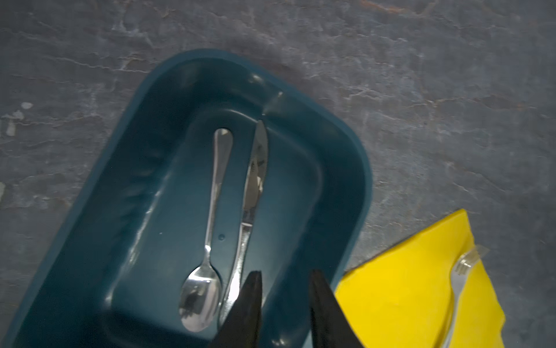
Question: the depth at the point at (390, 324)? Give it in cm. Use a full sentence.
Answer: In this image, the depth of the point at (390, 324) is roughly 21.4 cm.

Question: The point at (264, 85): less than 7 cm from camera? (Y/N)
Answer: N

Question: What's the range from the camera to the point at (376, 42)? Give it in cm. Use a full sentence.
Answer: The point at (376, 42) has a depth from the camera of 21.2 cm.

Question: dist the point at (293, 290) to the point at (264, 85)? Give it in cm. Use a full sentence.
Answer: Between the point at (293, 290) and the point at (264, 85), the distance is 16.0 cm.

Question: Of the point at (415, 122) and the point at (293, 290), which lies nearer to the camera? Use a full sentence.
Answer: Of the point at (415, 122) and the point at (293, 290), nearest the camera position is the point at (293, 290).

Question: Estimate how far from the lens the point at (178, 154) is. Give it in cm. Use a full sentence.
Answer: The camera is separated from the point at (178, 154) by 17.6 cm.

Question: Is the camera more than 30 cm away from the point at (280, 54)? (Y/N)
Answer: N

